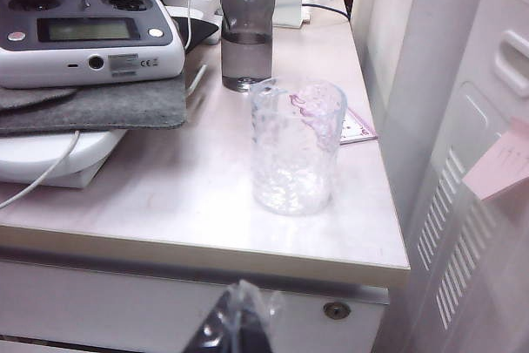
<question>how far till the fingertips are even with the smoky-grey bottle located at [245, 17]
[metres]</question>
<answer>0.444</answer>
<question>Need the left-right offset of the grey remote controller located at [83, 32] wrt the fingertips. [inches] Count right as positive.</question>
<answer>-6.7</answer>
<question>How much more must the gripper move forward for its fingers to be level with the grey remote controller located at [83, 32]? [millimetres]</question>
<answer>308</answer>
